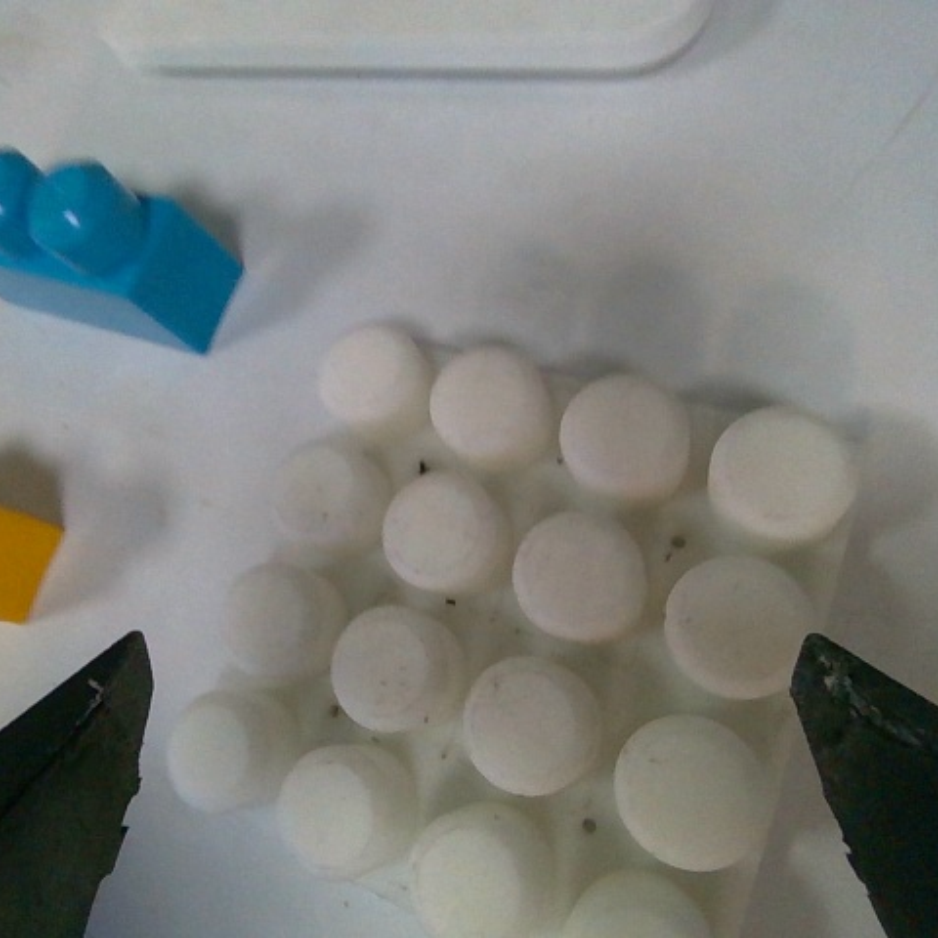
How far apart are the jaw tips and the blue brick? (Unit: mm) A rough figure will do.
That's about 167 mm.
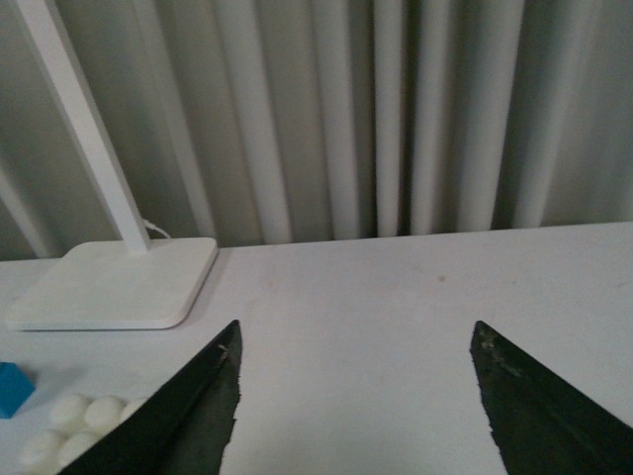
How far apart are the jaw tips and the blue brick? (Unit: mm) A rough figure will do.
That's about 390 mm.
